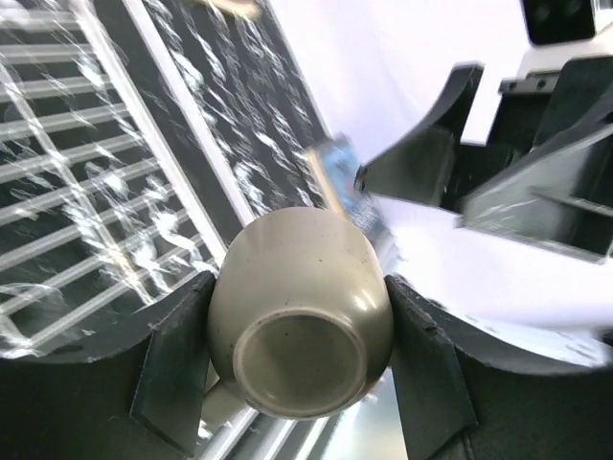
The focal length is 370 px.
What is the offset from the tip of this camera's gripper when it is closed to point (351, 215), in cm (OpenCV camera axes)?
(7.6, -5.1, 49.7)

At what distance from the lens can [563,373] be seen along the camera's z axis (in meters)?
0.046

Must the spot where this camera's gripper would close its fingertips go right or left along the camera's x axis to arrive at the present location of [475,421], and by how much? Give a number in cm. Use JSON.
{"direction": "right", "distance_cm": 3.3}

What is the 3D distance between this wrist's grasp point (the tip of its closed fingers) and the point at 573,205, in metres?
0.131

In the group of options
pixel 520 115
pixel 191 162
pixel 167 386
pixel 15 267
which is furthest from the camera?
pixel 191 162

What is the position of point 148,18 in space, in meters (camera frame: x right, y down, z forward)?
(-0.183, -0.247, 0.425)

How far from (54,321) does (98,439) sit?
0.275m

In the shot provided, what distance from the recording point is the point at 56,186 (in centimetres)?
30.8

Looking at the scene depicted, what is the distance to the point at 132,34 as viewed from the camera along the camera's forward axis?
1.319 ft

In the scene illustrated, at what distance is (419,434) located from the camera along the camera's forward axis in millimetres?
100

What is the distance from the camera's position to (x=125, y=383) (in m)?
0.067

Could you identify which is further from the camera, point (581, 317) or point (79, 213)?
point (581, 317)

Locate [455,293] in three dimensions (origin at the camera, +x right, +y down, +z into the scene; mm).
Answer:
(321, 131, 809)

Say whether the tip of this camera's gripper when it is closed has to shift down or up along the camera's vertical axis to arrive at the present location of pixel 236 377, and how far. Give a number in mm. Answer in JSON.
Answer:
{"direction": "down", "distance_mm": 23}

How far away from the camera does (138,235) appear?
1.164ft

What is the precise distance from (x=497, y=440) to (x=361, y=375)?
0.049 m

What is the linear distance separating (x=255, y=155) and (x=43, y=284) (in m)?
0.304

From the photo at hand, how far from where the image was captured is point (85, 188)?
326 millimetres

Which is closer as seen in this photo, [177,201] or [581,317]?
[177,201]

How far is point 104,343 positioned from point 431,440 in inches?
3.09

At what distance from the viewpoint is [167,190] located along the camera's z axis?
0.392 m

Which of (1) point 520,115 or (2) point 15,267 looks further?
(2) point 15,267

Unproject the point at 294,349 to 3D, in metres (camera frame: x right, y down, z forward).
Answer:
(-0.004, 0.033, 0.107)

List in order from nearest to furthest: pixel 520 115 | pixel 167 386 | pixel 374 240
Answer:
pixel 167 386 → pixel 520 115 → pixel 374 240

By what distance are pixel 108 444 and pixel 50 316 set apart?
0.272 m

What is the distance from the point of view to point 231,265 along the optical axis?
11.9 cm

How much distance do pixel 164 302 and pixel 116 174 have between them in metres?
0.292
